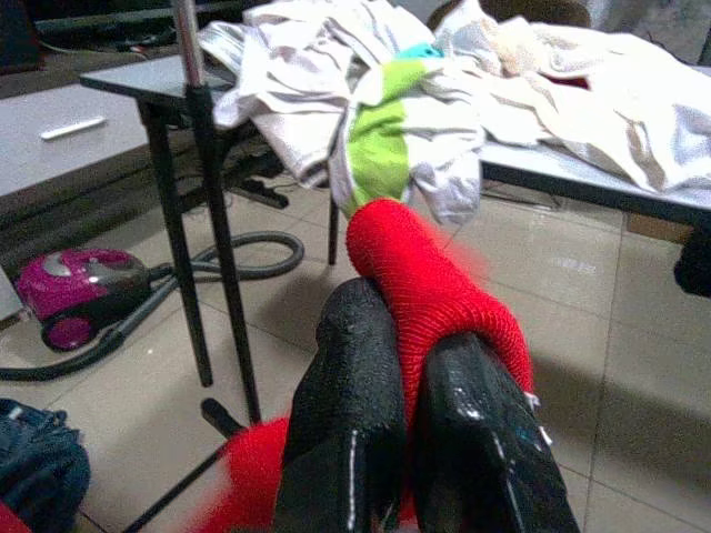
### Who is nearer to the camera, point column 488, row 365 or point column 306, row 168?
Closer: point column 488, row 365

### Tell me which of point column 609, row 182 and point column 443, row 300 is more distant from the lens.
It's point column 609, row 182.

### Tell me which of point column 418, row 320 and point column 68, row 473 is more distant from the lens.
Farther: point column 68, row 473

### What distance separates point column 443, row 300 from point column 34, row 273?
My estimate is 1.228 m.

